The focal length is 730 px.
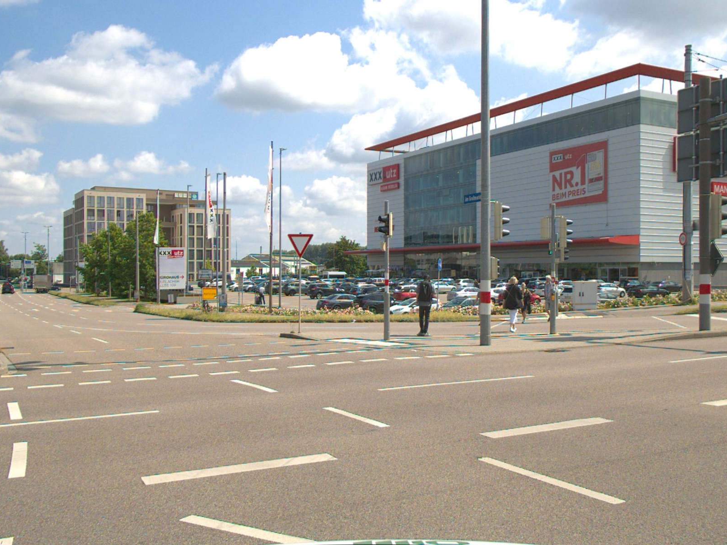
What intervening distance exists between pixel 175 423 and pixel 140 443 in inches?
38.6

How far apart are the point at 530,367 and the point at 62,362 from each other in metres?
9.82

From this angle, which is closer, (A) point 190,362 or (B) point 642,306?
(A) point 190,362

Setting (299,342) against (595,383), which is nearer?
(595,383)

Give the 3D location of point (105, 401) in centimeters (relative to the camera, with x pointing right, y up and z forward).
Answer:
(-347, -166, 992)

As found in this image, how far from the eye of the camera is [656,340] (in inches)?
655

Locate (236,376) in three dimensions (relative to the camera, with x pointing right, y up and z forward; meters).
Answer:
(-2.10, -1.64, 12.12)

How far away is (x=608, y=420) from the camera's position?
7447 mm

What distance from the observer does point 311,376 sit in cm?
1184

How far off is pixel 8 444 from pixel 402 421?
152 inches

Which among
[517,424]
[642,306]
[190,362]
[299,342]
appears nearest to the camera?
[517,424]

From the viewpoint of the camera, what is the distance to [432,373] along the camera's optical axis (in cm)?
1164

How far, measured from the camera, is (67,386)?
1157 centimetres

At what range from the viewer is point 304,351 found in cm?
1638

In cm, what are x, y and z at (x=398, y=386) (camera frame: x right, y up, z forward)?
(48, -152, 1026)

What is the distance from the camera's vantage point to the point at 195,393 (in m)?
10.3

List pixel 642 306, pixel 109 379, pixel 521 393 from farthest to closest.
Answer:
pixel 642 306, pixel 109 379, pixel 521 393

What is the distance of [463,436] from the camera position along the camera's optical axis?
22.6 feet

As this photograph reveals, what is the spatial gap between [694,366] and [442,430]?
20.2 feet

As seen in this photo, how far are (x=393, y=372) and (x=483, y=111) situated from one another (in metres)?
7.39

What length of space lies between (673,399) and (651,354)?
17.3 ft

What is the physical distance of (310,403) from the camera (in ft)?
29.6

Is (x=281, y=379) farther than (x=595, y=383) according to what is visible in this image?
Yes
